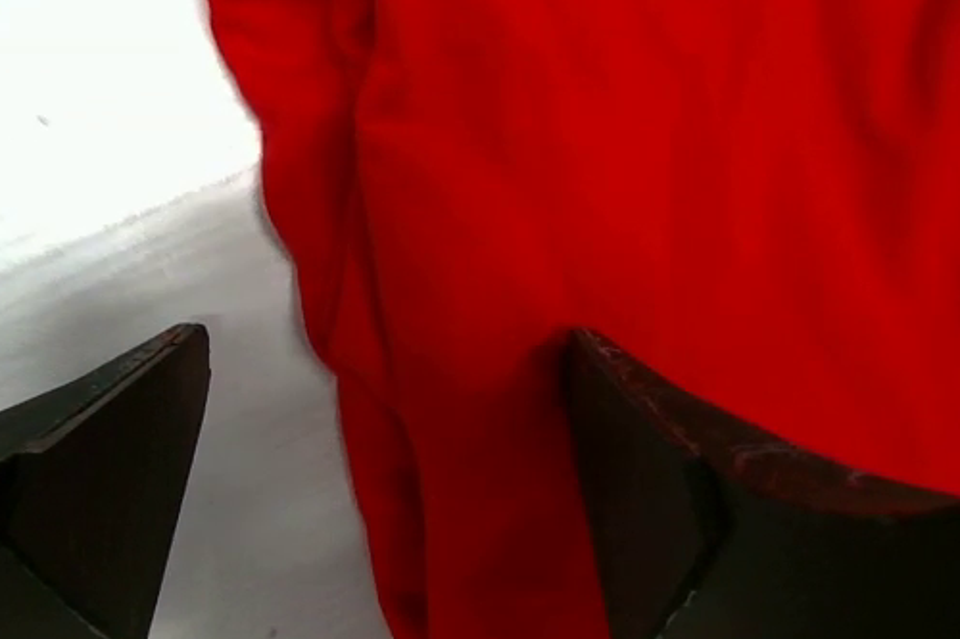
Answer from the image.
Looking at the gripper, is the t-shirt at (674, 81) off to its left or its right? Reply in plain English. I'd say right.
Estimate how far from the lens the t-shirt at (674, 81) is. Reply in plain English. The t-shirt at (674, 81) sits about 16.0 cm away.
